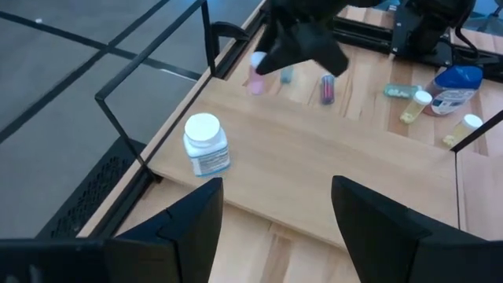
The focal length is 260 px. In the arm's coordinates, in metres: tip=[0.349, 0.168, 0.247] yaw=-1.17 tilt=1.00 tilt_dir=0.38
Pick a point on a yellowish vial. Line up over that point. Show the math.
Yellowish vial: at (421, 98)
Going straight down, the gripper lands at: (258, 276)
Offset right in the picture ≈ 0.271 m
Offset up in the picture ≈ 0.259 m
Picture right, in the arm's axes = (cos(yaw), sin(yaw)) = (cos(-1.17), sin(-1.17)) = (0.390, -0.921)
Picture up, in the arm's axes = (-sin(yaw), cos(yaw)) = (0.921, 0.390)
Move = offset right * picture right + offset up * picture up = 0.271 * (0.390, -0.921) + 0.259 * (0.921, 0.390) = (0.344, -0.149) m
New position = tip + move = (0.349, 0.168) + (0.344, -0.149) = (0.693, 0.019) m
Distance to move = sqrt(0.344^2 + (-0.149)^2) = 0.375 m
Lined up already (within 0.02 m)? 0.375 >= 0.02, so no
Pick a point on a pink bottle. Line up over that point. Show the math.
Pink bottle: at (254, 87)
Going straight down, the gripper lands at: (258, 276)
Offset right in the picture ≈ -0.005 m
Offset up in the picture ≈ 0.243 m
Picture right, in the arm's axes = (cos(yaw), sin(yaw)) = (cos(-1.17), sin(-1.17)) = (0.390, -0.921)
Picture up, in the arm's axes = (-sin(yaw), cos(yaw)) = (0.921, 0.390)
Move = offset right * picture right + offset up * picture up = -0.005 * (0.390, -0.921) + 0.243 * (0.921, 0.390) = (0.222, 0.099) m
New position = tip + move = (0.349, 0.168) + (0.222, 0.099) = (0.571, 0.267) m
Distance to move = sqrt(0.222^2 + 0.099^2) = 0.243 m
Lined up already (within 0.02 m)? 0.243 >= 0.02, so no
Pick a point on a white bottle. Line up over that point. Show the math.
White bottle: at (205, 138)
Going straight down, the gripper lands at: (258, 276)
Offset right in the picture ≈ -0.059 m
Offset up in the picture ≈ 0.119 m
Picture right, in the arm's axes = (cos(yaw), sin(yaw)) = (cos(-1.17), sin(-1.17)) = (0.390, -0.921)
Picture up, in the arm's axes = (-sin(yaw), cos(yaw)) = (0.921, 0.390)
Move = offset right * picture right + offset up * picture up = -0.059 * (0.390, -0.921) + 0.119 * (0.921, 0.390) = (0.087, 0.101) m
New position = tip + move = (0.349, 0.168) + (0.087, 0.101) = (0.436, 0.269) m
Distance to move = sqrt(0.087^2 + 0.101^2) = 0.133 m
Lined up already (within 0.02 m)? 0.133 >= 0.02, so no
